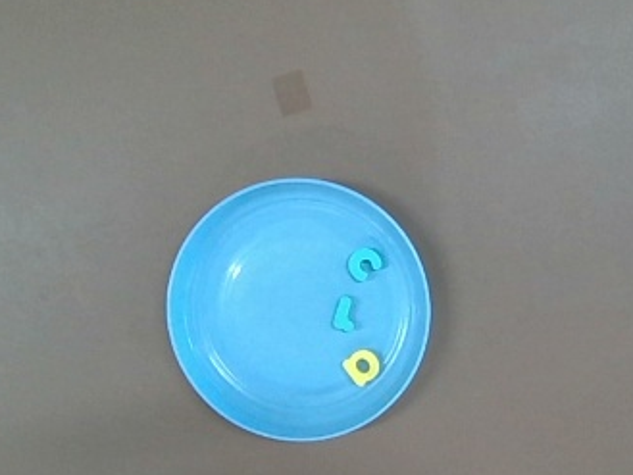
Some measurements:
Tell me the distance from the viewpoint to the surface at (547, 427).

Depth: 55.6 cm.

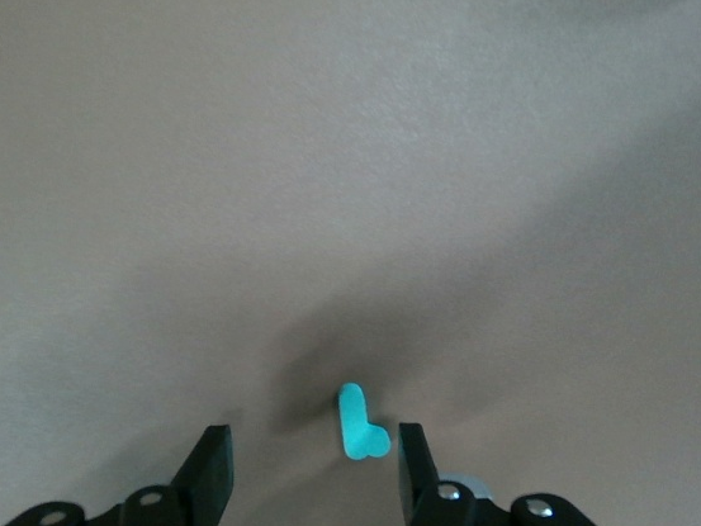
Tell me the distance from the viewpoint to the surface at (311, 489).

Depth: 18.1 cm.

